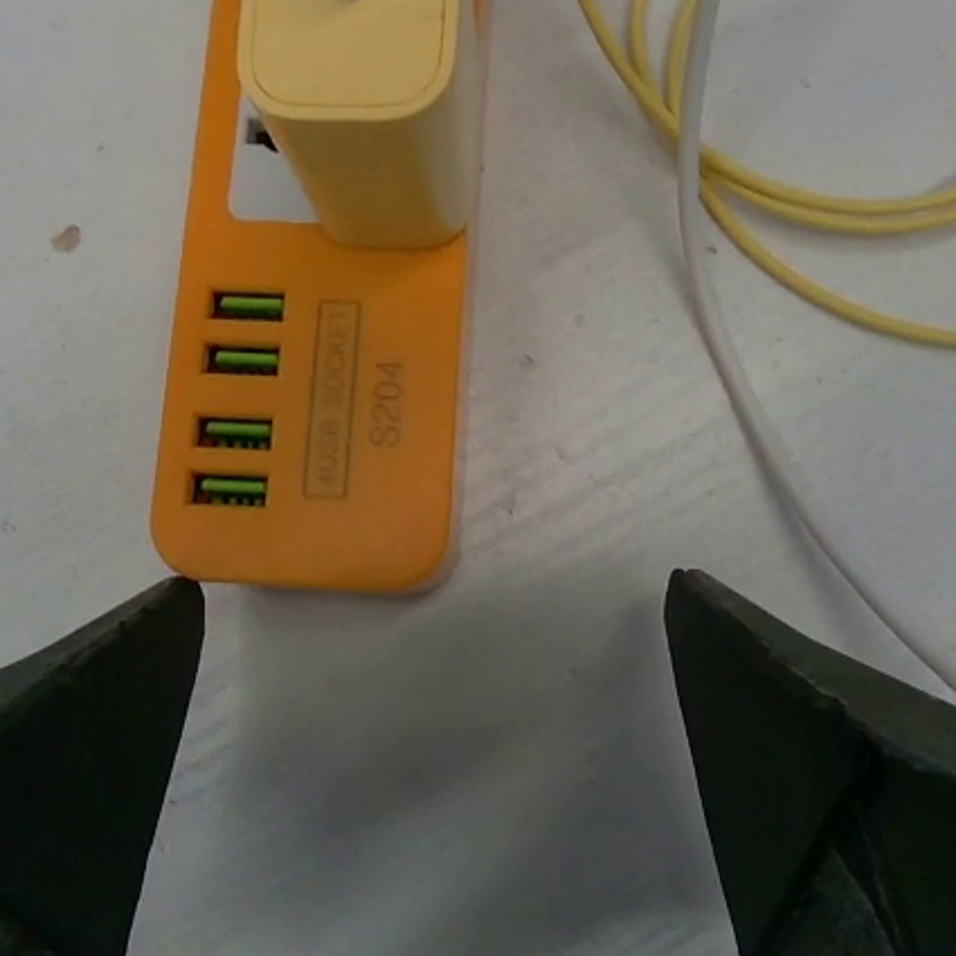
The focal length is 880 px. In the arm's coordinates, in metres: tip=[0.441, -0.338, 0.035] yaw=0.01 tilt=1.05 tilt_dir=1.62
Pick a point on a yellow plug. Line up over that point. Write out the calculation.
Yellow plug: at (363, 88)
Spot straight below the gripper: (436, 590)
Offset right in the picture ≈ -0.004 m
Offset up in the picture ≈ 0.060 m
Picture right, in the arm's axes = (cos(yaw), sin(yaw)) = (cos(0.01), sin(0.01)) = (1.000, 0.010)
Picture up, in the arm's axes = (-sin(yaw), cos(yaw)) = (-0.010, 1.000)
Move = offset right · picture right + offset up · picture up = -0.004 · (1.000, 0.010) + 0.060 · (-0.010, 1.000) = (-0.005, 0.060) m
Goal = tip + move = (0.441, -0.338) + (-0.005, 0.060) = (0.436, -0.278) m
Distance to move = √((-0.005)² + 0.060²) = 0.060 m
Lined up before moving (within 0.02 m)? 0.060 ≥ 0.02, so no
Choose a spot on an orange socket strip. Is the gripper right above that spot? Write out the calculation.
Orange socket strip: at (307, 471)
Spot straight below the gripper: (436, 590)
Offset right in the picture ≈ -0.019 m
Offset up in the picture ≈ 0.019 m
Picture right, in the arm's axes = (cos(yaw), sin(yaw)) = (cos(0.01), sin(0.01)) = (1.000, 0.010)
Picture up, in the arm's axes = (-sin(yaw), cos(yaw)) = (-0.010, 1.000)
Move = offset right · picture right + offset up · picture up = -0.019 · (1.000, 0.010) + 0.019 · (-0.010, 1.000) = (-0.019, 0.019) m
Goal = tip + move = (0.441, -0.338) + (-0.019, 0.019) = (0.422, -0.319) m
Distance to move = √((-0.019)² + 0.019²) = 0.027 m
Lined up (within 0.02 m)? 0.027 ≥ 0.02, so no
